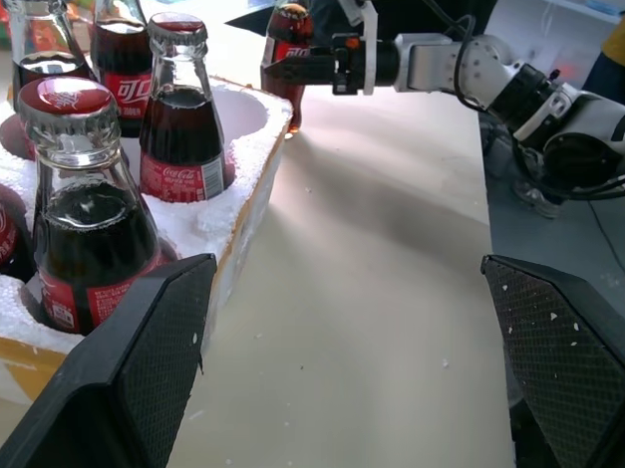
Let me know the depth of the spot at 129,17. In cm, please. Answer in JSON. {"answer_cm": 26.6}
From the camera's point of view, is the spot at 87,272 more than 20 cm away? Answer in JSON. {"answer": false}
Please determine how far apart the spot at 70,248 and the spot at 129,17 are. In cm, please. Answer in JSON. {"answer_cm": 20.1}
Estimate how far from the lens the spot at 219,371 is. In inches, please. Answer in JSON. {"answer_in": 9.9}
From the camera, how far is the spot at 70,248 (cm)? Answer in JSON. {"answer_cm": 14.3}
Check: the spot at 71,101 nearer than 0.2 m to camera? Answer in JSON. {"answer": true}
